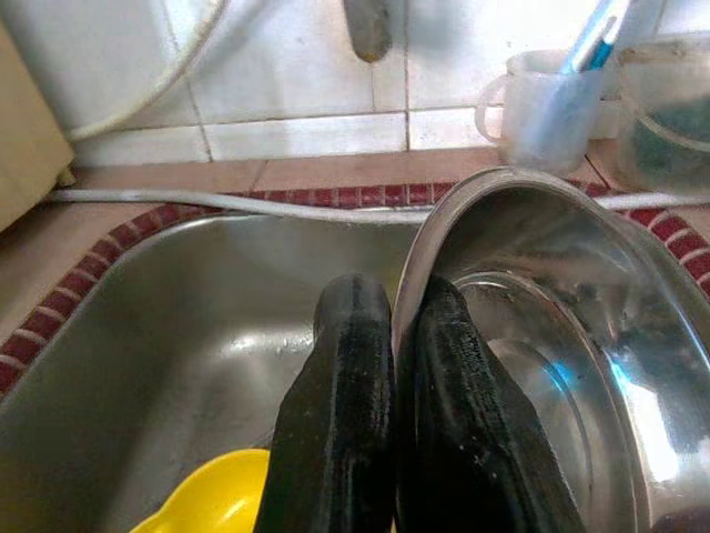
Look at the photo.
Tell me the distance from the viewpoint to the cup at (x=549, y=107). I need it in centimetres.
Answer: 31.6 cm
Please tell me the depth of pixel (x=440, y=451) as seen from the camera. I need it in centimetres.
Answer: 6.1 cm
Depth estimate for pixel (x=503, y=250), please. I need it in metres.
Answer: 0.158 m
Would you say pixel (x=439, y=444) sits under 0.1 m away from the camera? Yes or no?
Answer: Yes
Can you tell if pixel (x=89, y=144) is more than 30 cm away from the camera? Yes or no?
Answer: Yes
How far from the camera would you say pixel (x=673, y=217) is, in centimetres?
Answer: 29.3 cm
